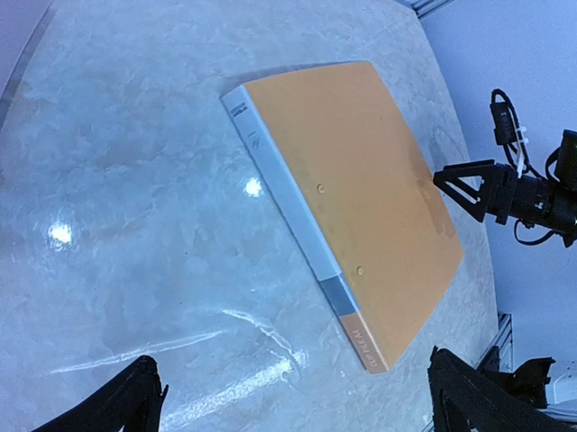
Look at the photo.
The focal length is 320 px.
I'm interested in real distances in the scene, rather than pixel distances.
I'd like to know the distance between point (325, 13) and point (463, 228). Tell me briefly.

39.9 centimetres

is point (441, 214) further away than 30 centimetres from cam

Yes.

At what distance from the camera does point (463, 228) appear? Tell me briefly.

Around 48.3 centimetres.

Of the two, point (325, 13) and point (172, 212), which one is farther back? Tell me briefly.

That's point (325, 13).

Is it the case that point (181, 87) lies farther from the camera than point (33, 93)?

Yes.

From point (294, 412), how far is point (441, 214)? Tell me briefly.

Looks like 32.0 centimetres.

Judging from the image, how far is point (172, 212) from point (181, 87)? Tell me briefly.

Around 10.7 centimetres, point to point.

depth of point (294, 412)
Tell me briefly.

Roughly 25.7 centimetres.

